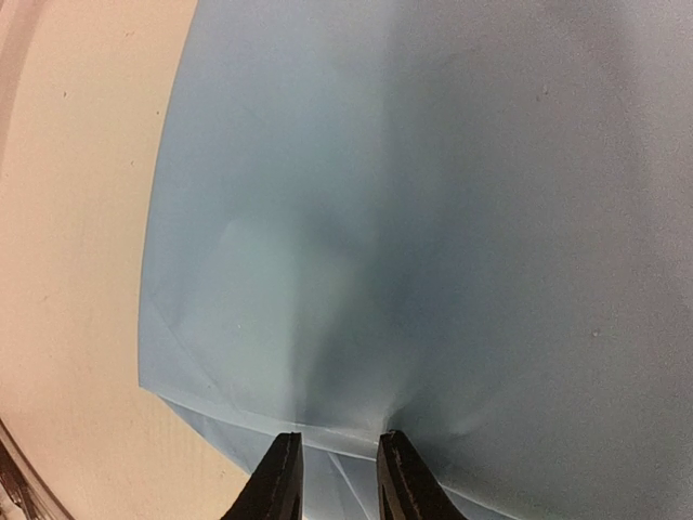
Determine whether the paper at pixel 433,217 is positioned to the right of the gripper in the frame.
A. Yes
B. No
A
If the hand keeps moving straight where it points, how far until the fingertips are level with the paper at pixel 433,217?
1.8 centimeters
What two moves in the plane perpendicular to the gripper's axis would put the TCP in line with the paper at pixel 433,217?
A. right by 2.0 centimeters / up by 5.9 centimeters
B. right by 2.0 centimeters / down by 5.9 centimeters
A
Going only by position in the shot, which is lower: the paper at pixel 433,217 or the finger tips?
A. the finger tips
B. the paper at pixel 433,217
A
